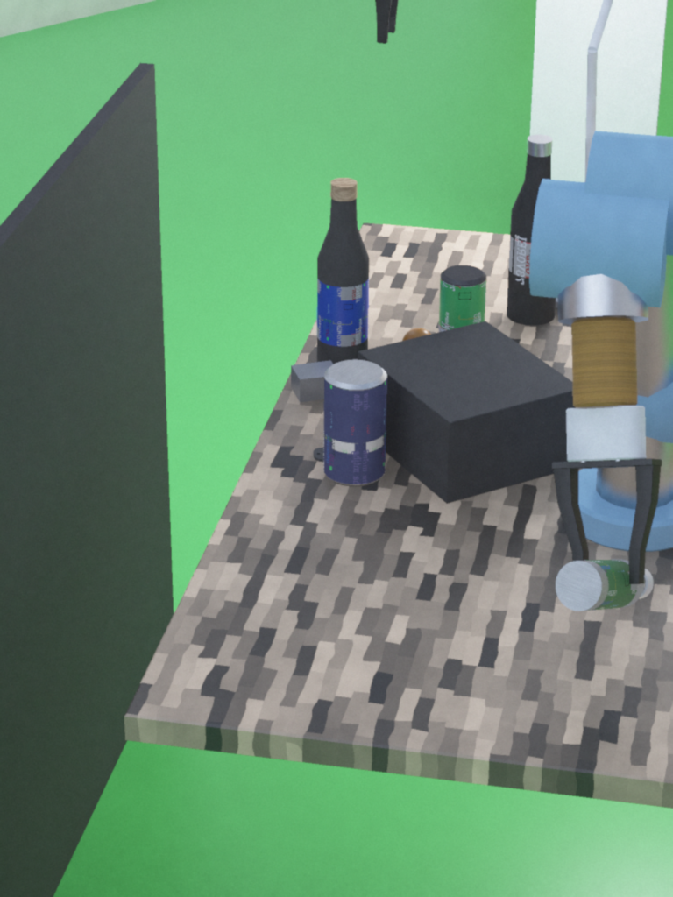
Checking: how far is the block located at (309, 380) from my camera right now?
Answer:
roughly 248 cm
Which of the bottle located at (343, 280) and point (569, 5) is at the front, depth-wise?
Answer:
the bottle located at (343, 280)
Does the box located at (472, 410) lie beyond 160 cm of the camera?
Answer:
yep
